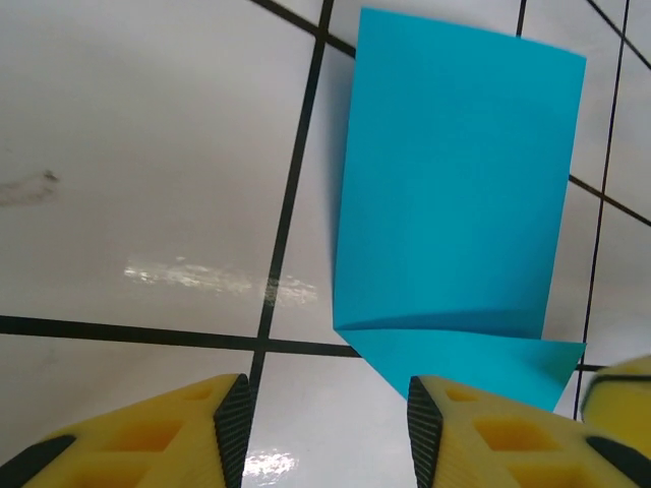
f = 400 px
Question: Need to know the nearer one: point (299, 322) or the paper located at (458, 183).
Answer: point (299, 322)

Question: Need to know the nearer one: point (34, 39) or point (369, 191).
Answer: point (34, 39)

Question: Need to know the nearer one: point (375, 316) or point (196, 248).
Answer: point (196, 248)

Question: Need to know the nearer one: point (400, 116) or point (180, 216).
Answer: point (180, 216)

Question: Using depth, how far is point (196, 248) from point (400, 116)? Roughly is fine.
Answer: 3 inches

Question: What's the straight distance from point (375, 316) over to the paper located at (458, 183)? Roughly is fine.
Answer: 2 inches

